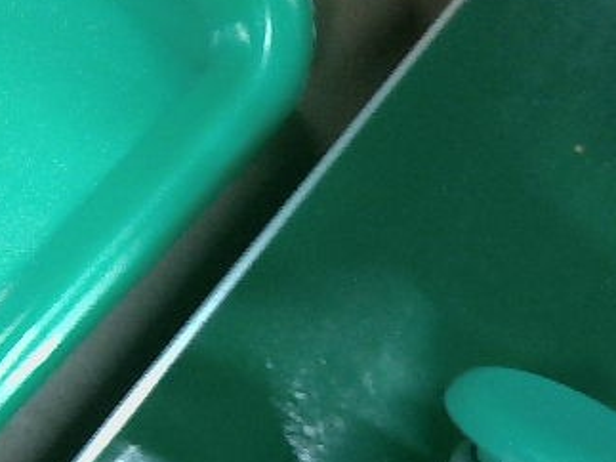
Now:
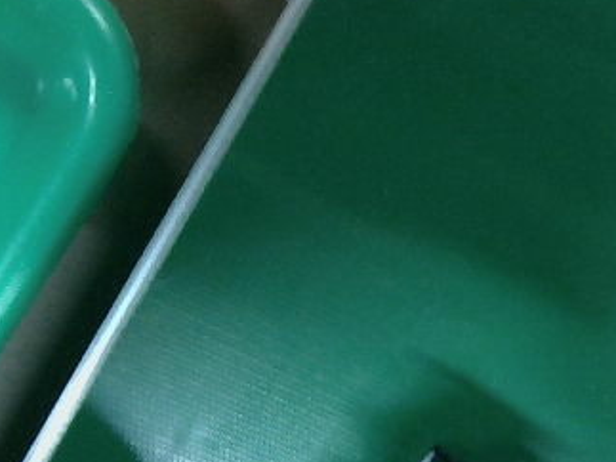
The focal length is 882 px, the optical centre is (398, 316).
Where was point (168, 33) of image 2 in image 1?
[342, 10]
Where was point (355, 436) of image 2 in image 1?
hidden
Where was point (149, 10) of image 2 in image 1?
out of view
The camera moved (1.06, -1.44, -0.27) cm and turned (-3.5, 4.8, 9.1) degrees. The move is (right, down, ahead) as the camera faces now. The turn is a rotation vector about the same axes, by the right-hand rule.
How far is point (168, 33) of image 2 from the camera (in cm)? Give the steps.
Same point in image 1: (342, 10)
Lens distortion: small
Corrected for the turn = (342, 10) rotated by (3.5, -4.8, -9.1) degrees = (211, -36)
Parallax in y = -36 − 33 = -69 px
Pixels from centre = -36 − 316 = -352 px
Depth = (focal length × move down − pixels from centre × move ahead) ÷ parallax = (882 × (-1.44) − (-352) × (-0.27)) ÷ (-69) = (-1270.08 − 95.04) ÷ (-69) = -1365.12 ÷ (-69) = 19.8 cm
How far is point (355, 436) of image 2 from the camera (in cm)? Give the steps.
Same point in image 1: hidden, so can't triangulate
Depth ≈ 16.4 cm
